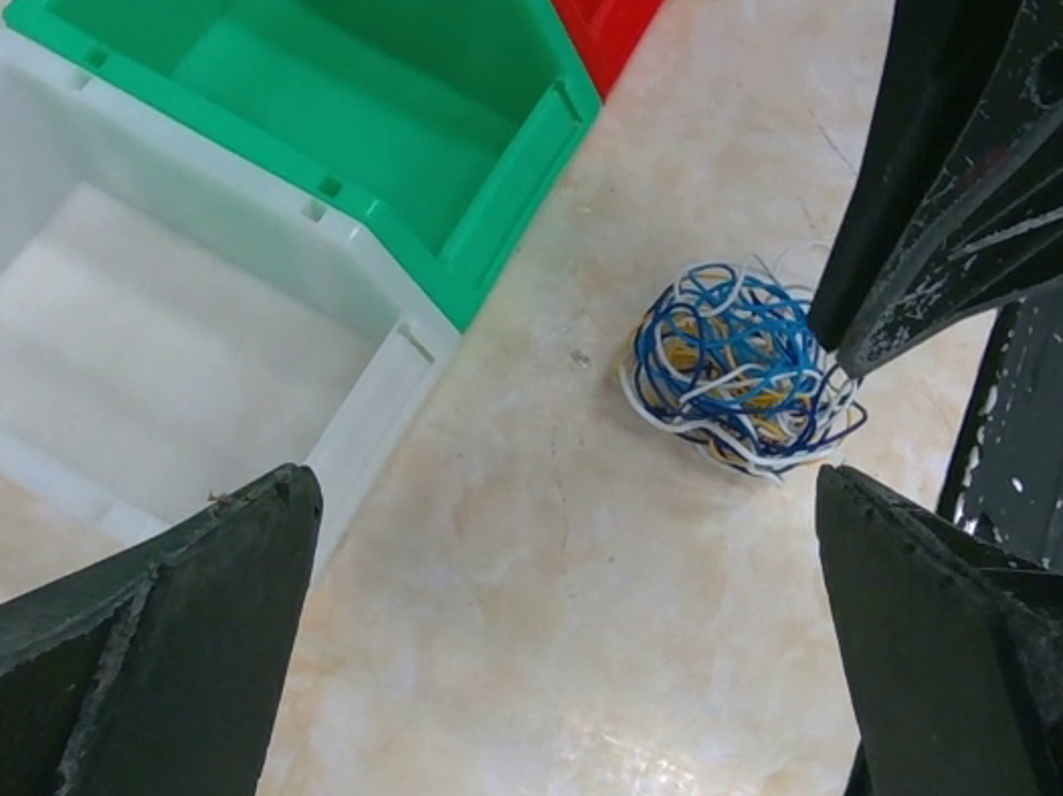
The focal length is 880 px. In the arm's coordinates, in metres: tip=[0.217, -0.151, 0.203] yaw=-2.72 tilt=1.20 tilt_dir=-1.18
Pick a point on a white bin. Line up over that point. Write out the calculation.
White bin: pixel (75, 291)
Going straight down, the gripper lands at: (517, 592)
Gap right in the picture ~ -0.176 m
Gap up in the picture ~ 0.109 m
Picture right, in the arm's axes = (cos(yaw), sin(yaw)) = (cos(-2.72), sin(-2.72)) = (-0.912, -0.409)
Picture up, in the arm's axes = (-sin(yaw), cos(yaw)) = (0.409, -0.912)
Move = gap right * picture right + gap up * picture up = -0.176 * (-0.912, -0.409) + 0.109 * (0.409, -0.912) = (0.205, -0.027) m
Goal = tip + move = (0.217, -0.151) + (0.205, -0.027) = (0.422, -0.178) m
Distance to move = sqrt(0.205**2 + (-0.027)**2) = 0.207 m
Lined up before the move (within 0.02 m)? 0.207 >= 0.02, so no
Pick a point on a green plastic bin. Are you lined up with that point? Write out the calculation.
Green plastic bin: pixel (326, 33)
Going straight down, the gripper lands at: (517, 592)
Gap right in the picture ~ -0.092 m
Gap up in the picture ~ 0.242 m
Picture right, in the arm's axes = (cos(yaw), sin(yaw)) = (cos(-2.72), sin(-2.72)) = (-0.912, -0.409)
Picture up, in the arm's axes = (-sin(yaw), cos(yaw)) = (0.409, -0.912)
Move = gap right * picture right + gap up * picture up = -0.092 * (-0.912, -0.409) + 0.242 * (0.409, -0.912) = (0.183, -0.183) m
Goal = tip + move = (0.217, -0.151) + (0.183, -0.183) = (0.400, -0.334) m
Distance to move = sqrt(0.183**2 + (-0.183)**2) = 0.259 m
Lined up (within 0.02 m)? 0.259 >= 0.02, so no
